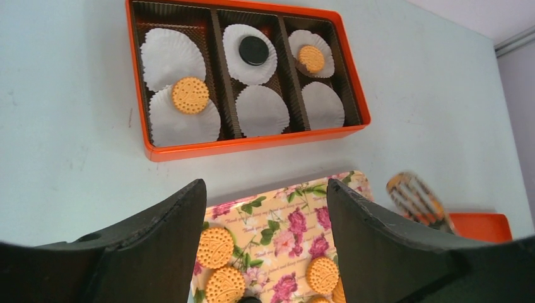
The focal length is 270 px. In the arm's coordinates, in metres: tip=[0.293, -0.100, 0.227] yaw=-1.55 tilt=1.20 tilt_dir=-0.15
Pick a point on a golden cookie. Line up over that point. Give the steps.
Golden cookie: at (225, 285)
Going straight down, the gripper lands at: (200, 211)
Error right in the image ≈ 0.032 m
Error up in the image ≈ -0.086 m
Image right, in the arm's axes = (cos(yaw), sin(yaw)) = (cos(-1.55), sin(-1.55)) = (0.021, -1.000)
Image up, in the arm's axes = (-sin(yaw), cos(yaw)) = (1.000, 0.021)
Move = error right * image right + error up * image up = 0.032 * (0.021, -1.000) + (-0.086) * (1.000, 0.021) = (-0.085, -0.034) m
Goal = tip + move = (0.293, -0.100) + (-0.085, -0.034) = (0.208, -0.134) m
Length of the move = sqrt((-0.085)^2 + (-0.034)^2) = 0.092 m
Already lined up (within 0.02 m)? 0.092 >= 0.02, so no
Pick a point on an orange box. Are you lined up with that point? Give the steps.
Orange box: at (231, 144)
Going straight down, the gripper lands at: (200, 211)
Error right in the image ≈ 0.024 m
Error up in the image ≈ 0.076 m
Image right, in the arm's axes = (cos(yaw), sin(yaw)) = (cos(-1.55), sin(-1.55)) = (0.021, -1.000)
Image up, in the arm's axes = (-sin(yaw), cos(yaw)) = (1.000, 0.021)
Move = error right * image right + error up * image up = 0.024 * (0.021, -1.000) + 0.076 * (1.000, 0.021) = (0.077, -0.022) m
Goal = tip + move = (0.293, -0.100) + (0.077, -0.022) = (0.370, -0.122) m
Length of the move = sqrt(0.077^2 + (-0.022)^2) = 0.080 m
Lined up (within 0.02 m)? 0.080 >= 0.02, so no
